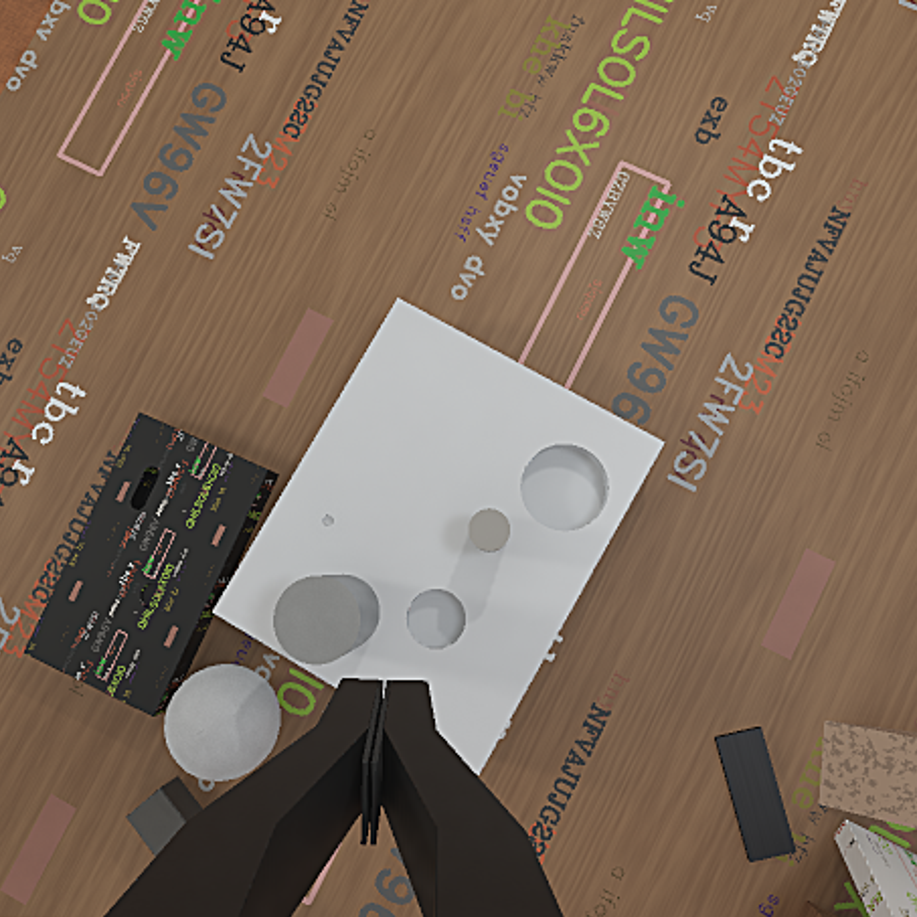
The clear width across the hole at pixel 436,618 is 3.5 centimetres.
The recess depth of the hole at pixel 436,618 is 1.2 centimetres.
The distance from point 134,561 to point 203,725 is 11.8 centimetres.
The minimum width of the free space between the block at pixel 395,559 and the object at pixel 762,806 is 11.8 centimetres.
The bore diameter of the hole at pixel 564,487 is 5.1 centimetres.
